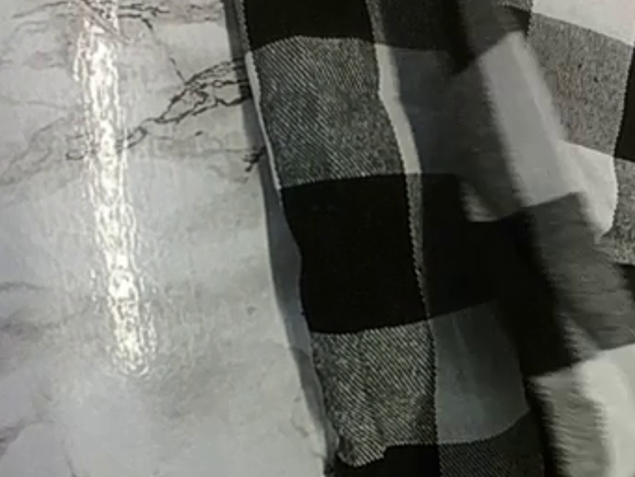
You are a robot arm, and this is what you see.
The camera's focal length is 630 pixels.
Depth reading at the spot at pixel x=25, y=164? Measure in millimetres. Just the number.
140
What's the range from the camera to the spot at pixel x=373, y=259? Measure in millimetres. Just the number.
151
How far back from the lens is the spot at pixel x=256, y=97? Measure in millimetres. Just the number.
157
